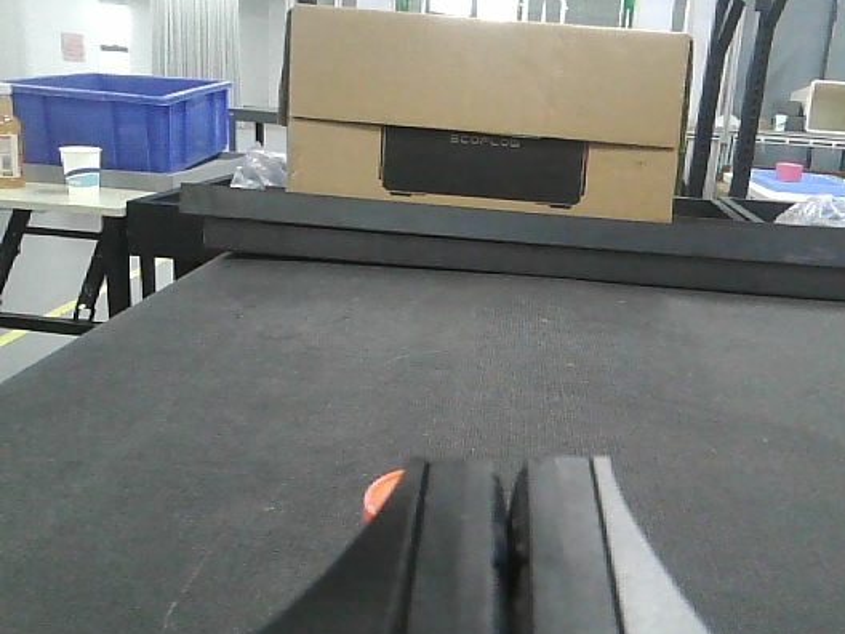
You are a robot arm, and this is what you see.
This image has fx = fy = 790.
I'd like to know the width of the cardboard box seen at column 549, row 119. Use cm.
Around 20.4 centimeters across.
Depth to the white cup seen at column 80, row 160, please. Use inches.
Close to 52.5 inches.
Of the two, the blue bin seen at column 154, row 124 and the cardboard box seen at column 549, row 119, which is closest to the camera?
The cardboard box is nearer the lens.
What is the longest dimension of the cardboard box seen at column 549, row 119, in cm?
Around 46.2 centimeters long.
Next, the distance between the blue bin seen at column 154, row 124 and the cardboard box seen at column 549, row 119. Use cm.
Approximately 83.1 centimeters.
